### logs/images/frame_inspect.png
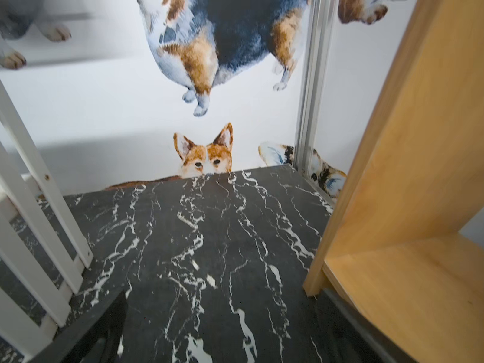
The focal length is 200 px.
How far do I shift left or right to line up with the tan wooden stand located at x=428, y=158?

Around 5.4 inches right.

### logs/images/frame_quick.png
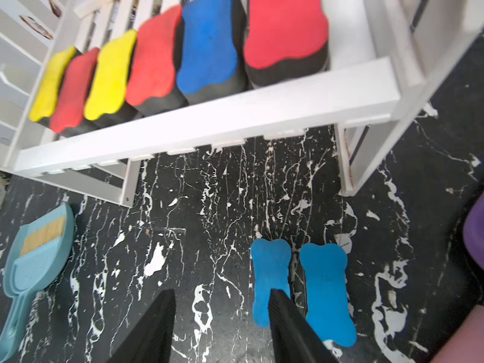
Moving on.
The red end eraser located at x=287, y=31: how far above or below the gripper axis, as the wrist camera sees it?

Roughly 4.1 inches up.

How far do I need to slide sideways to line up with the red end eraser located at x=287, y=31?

That's 1.2 inches right.

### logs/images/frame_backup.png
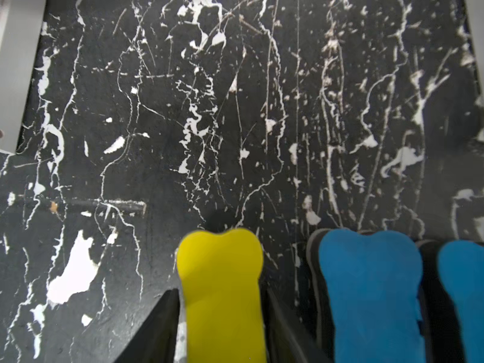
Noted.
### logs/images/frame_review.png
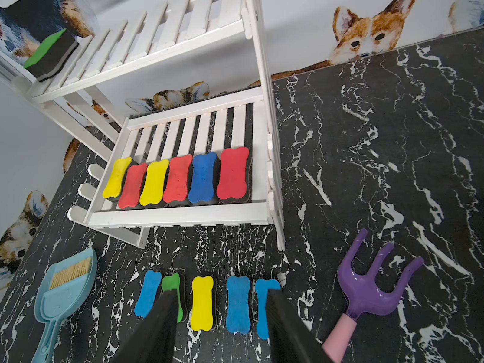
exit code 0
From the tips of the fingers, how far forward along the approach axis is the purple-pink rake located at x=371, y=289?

Approx. 4.8 inches.

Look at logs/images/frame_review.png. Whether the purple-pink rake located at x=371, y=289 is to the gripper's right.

Yes

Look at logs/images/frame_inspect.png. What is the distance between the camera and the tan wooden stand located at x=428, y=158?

The depth is 5.4 inches.

